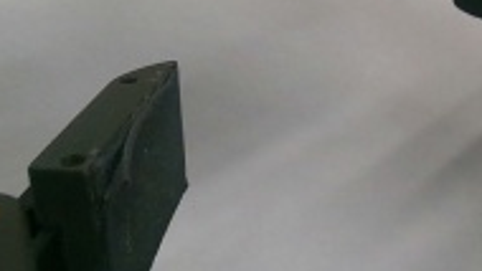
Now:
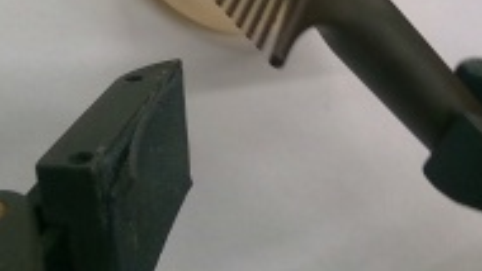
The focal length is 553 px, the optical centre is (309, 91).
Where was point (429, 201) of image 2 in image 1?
[410, 36]
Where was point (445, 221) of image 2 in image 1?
[429, 54]
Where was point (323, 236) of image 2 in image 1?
[300, 79]
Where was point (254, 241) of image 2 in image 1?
[226, 89]
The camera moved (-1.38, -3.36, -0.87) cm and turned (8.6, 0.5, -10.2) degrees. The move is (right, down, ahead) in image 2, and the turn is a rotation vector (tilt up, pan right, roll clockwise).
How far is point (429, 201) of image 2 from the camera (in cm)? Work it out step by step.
Match in image 1: (410, 36)
Lens distortion: small
Corrected for the turn = (410, 36) rotated by (-8.6, -0.5, 10.2) degrees = (406, 137)
Shift in y = 137 − 201 = -64 px
Pixels from centre = 137 − 91 = 46 px
Depth = (focal length × move down − pixels from centre × move ahead) ÷ shift = (553 × (-3.36) − 46 × (-0.87)) ÷ (-64) = (-1858.08 − (-40.02)) ÷ (-64) = -1818.06 ÷ (-64) = 28.4 cm
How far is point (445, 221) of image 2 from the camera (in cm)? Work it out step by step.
Match in image 1: (429, 54)
Lens distortion: small
Corrected for the turn = (429, 54) rotated by (-8.6, -0.5, 10.2) degrees = (422, 158)
Shift in y = 158 − 221 = -63 px
Pixels from centre = 158 − 91 = 67 px
Depth = (focal length × move down − pixels from centre × move ahead) ÷ shift = (553 × (-3.36) − 67 × (-0.87)) ÷ (-63) = (-1858.08 − (-58.29)) ÷ (-63) = -1799.79 ÷ (-63) = 28.6 cm
